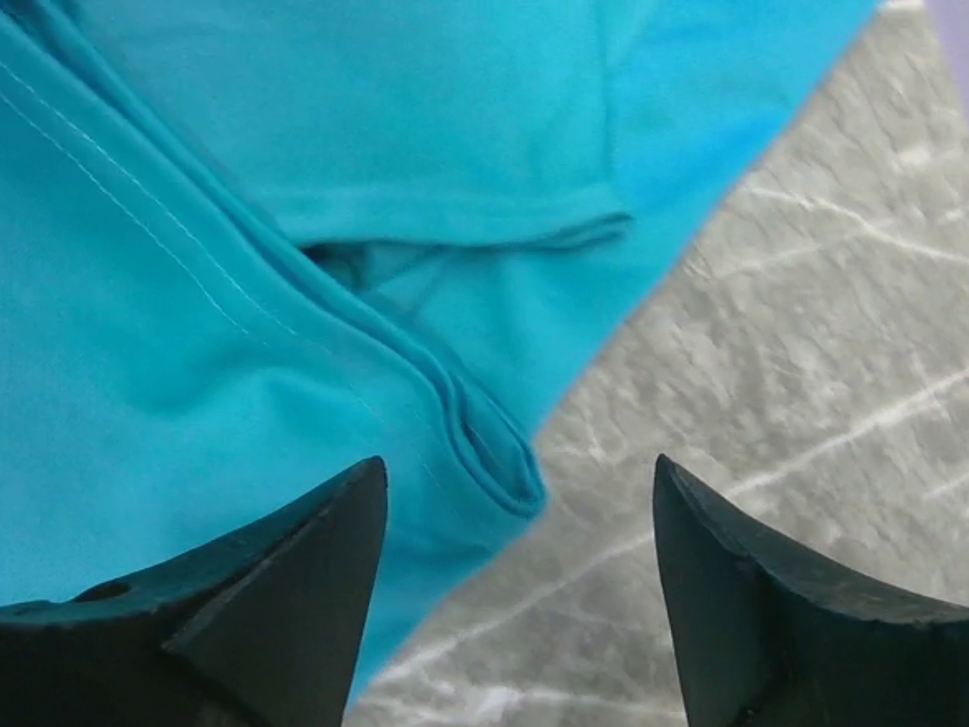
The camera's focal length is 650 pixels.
Measure how far the teal cloth at 487,173 is from the gripper's fingertips. A rough figure will do. Around 4in, I'd say.
